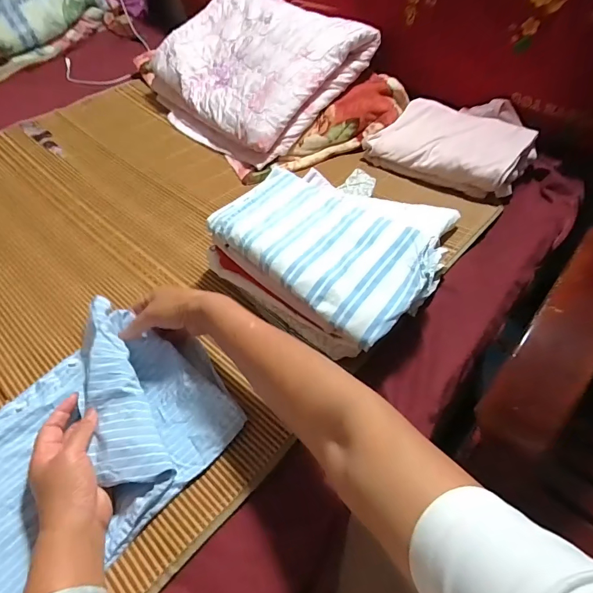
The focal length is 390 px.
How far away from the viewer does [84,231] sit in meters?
0.716

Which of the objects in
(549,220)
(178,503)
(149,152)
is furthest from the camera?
(149,152)

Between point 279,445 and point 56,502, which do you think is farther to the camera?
point 279,445

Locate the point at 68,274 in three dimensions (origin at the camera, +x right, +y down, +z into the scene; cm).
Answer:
(-38.0, -3.6, 65.0)

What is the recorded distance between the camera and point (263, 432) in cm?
45.4

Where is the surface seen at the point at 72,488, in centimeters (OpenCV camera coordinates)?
(-21.3, 18.2, 37.0)

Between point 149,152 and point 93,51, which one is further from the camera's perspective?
point 93,51

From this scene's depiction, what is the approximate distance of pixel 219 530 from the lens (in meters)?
0.390

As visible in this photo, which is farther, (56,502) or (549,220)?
(549,220)

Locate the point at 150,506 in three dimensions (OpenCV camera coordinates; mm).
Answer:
(-148, 213, 396)

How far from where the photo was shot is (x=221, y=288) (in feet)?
2.005

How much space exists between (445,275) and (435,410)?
0.213 metres

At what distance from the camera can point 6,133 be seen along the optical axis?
2.878 feet

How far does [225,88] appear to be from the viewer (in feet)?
2.849

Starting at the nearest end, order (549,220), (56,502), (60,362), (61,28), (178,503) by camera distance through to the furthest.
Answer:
1. (56,502)
2. (178,503)
3. (60,362)
4. (549,220)
5. (61,28)

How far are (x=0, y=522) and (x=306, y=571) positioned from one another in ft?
1.029

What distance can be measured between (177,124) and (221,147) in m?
0.152

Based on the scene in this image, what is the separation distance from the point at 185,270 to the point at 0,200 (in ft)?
1.467

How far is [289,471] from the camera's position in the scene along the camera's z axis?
0.425m

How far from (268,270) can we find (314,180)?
0.218 meters

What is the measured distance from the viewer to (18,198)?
772 millimetres

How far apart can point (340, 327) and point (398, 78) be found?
2.204 feet

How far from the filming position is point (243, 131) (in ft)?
2.661
